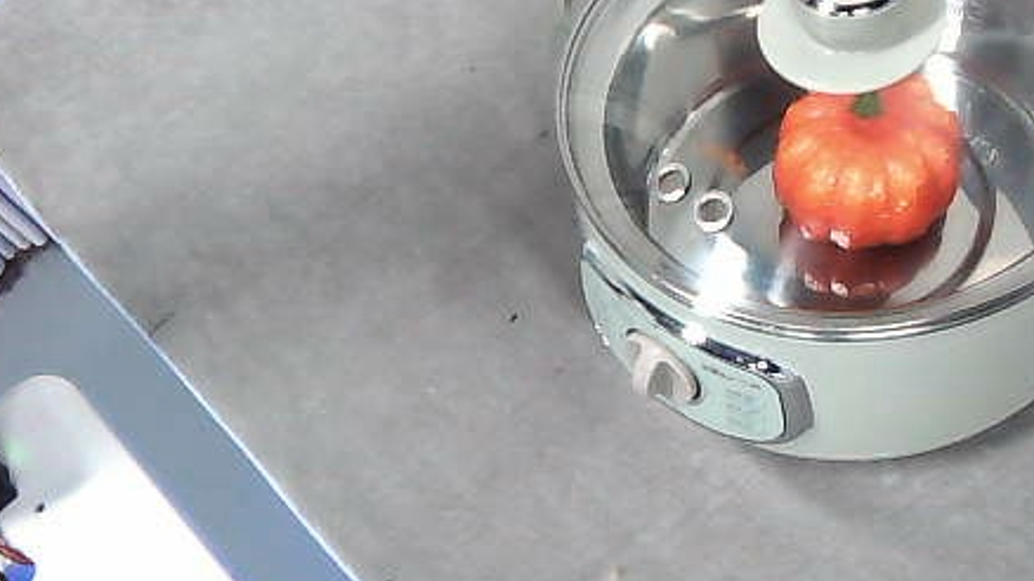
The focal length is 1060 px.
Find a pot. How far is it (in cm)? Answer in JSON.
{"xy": [799, 348], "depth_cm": 39.7}
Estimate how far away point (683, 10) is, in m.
0.500
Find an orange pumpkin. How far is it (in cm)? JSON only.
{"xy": [867, 164], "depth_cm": 45.2}
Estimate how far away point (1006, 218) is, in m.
0.505
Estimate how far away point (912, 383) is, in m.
0.411
